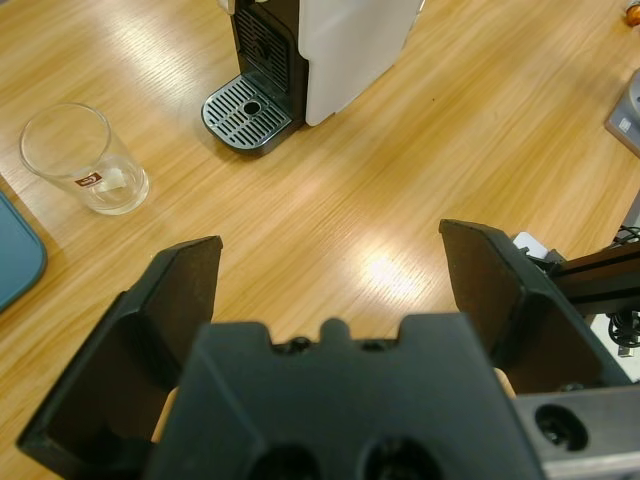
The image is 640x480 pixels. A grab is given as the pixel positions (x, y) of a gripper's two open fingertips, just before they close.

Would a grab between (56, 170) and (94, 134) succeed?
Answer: No

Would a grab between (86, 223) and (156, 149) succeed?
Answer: No

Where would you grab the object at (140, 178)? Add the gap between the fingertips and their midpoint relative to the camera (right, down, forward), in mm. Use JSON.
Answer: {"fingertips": [[39, 189], [122, 126]], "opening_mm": 90, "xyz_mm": [-219, -92, 263]}

